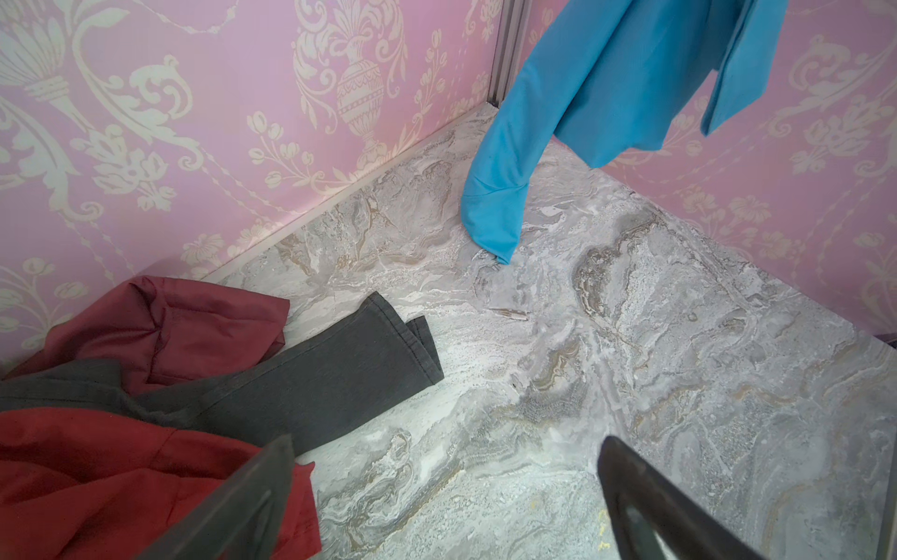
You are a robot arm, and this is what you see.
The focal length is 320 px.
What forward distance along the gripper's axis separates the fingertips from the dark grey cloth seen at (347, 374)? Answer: The dark grey cloth seen at (347, 374) is 20.9 cm ahead.
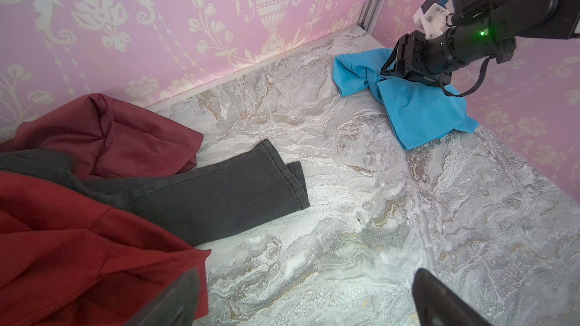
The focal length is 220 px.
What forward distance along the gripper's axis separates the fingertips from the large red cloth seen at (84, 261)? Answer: The large red cloth seen at (84, 261) is 7.9 cm ahead.
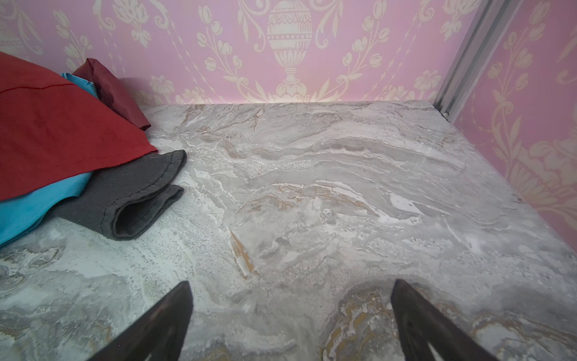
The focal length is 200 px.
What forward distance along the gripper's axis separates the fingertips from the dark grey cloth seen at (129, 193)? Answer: The dark grey cloth seen at (129, 193) is 13.6 cm ahead.
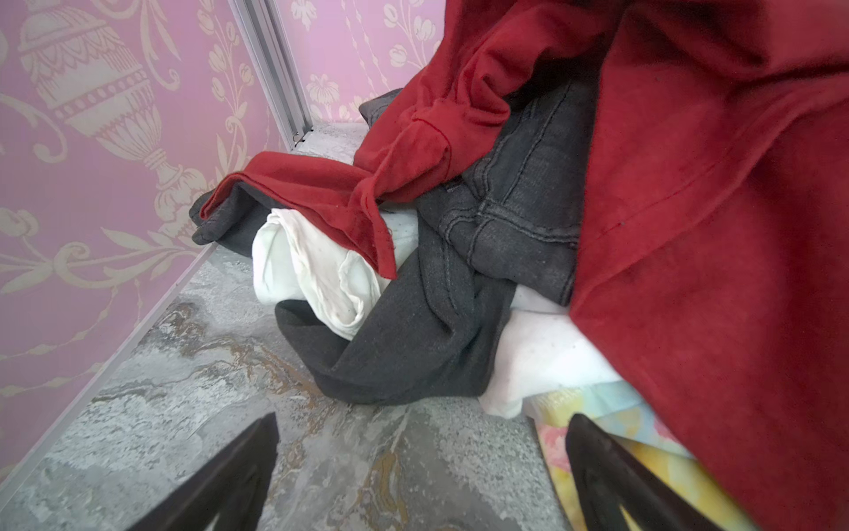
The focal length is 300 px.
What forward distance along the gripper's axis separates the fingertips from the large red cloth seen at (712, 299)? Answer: The large red cloth seen at (712, 299) is 2.8 cm ahead.
